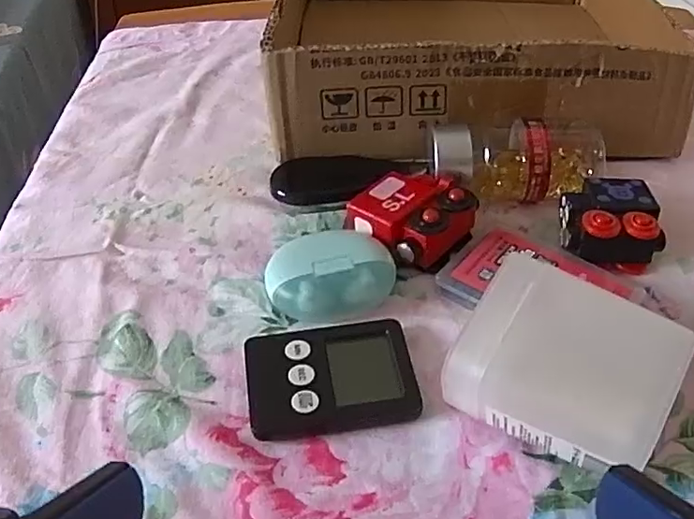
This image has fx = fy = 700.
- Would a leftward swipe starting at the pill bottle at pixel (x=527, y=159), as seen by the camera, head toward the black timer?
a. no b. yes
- b
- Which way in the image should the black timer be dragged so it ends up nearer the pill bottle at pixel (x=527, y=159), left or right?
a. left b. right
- b
